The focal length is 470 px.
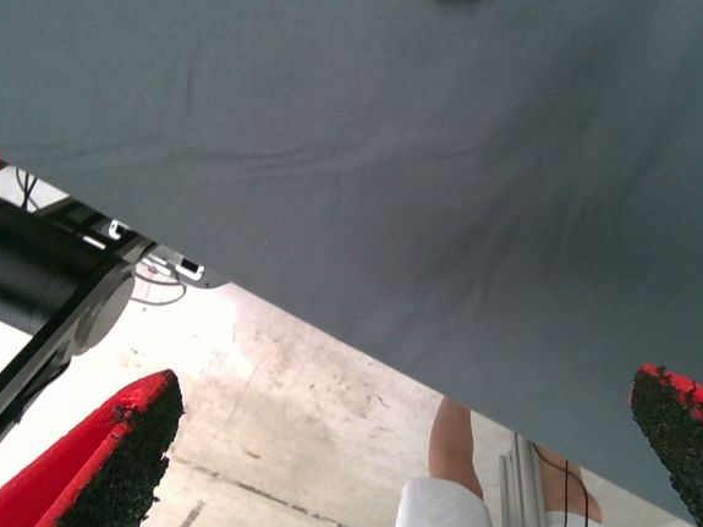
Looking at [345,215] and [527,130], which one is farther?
[345,215]

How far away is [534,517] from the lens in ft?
2.981

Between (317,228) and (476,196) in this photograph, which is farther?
(317,228)

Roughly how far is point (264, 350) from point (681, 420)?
1749 mm

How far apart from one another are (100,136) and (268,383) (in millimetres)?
1752

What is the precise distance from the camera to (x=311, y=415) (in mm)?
1967

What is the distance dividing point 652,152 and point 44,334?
518 mm

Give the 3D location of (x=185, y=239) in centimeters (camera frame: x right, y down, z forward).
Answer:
(-8.9, -1.3, 25.6)

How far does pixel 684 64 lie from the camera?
6.49 inches

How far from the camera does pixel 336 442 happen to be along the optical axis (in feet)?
6.755

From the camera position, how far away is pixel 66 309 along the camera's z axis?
1.599ft

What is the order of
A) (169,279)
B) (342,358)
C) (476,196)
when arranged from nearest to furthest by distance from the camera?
(476,196)
(169,279)
(342,358)

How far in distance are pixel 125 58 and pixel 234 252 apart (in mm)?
103

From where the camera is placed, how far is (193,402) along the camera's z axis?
6.798 feet

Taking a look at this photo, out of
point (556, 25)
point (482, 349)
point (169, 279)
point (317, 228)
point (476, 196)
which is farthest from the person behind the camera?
point (169, 279)

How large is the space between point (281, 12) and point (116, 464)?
0.551ft

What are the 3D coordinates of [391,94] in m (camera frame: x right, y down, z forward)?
(0.016, -0.068, 0.192)

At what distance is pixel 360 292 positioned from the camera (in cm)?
25.7

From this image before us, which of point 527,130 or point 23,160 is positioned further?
point 23,160

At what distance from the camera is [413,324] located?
0.262 metres

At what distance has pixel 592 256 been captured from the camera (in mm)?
216

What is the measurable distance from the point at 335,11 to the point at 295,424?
2033 millimetres

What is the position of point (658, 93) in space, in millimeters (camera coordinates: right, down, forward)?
(115, -63, 172)
